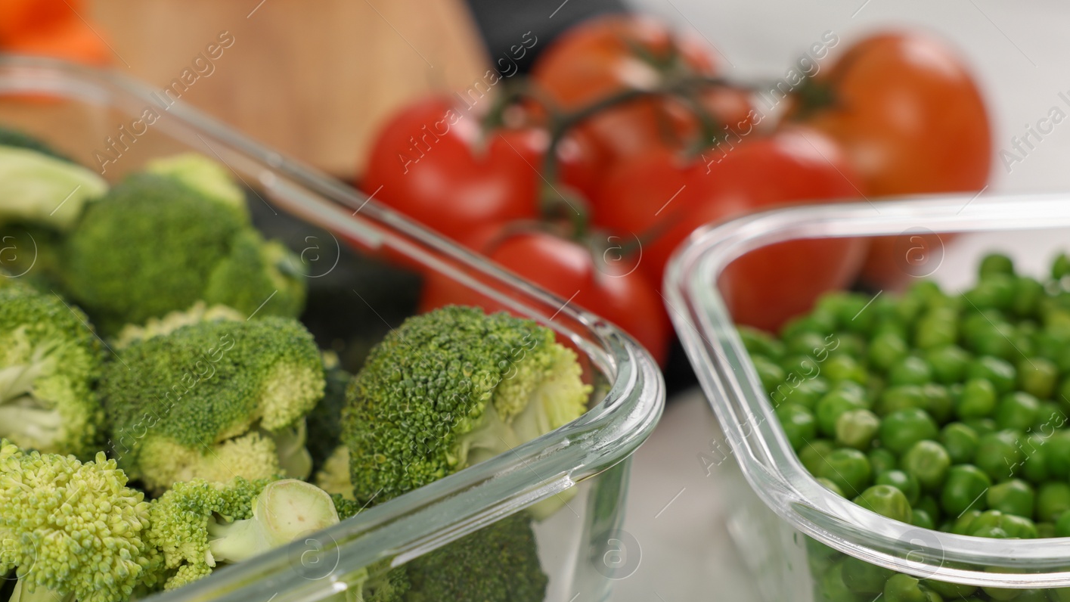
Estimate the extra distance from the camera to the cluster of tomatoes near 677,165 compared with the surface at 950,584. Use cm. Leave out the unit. 12.1
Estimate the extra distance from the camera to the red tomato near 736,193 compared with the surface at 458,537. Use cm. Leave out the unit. 11.8
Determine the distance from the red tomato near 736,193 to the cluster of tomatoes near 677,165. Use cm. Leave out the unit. 1.8
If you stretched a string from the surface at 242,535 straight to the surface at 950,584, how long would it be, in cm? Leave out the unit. 12.2
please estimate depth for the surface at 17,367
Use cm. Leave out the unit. 28.7
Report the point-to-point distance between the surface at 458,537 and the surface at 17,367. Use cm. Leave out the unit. 9.6
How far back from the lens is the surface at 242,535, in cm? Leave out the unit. 25.9
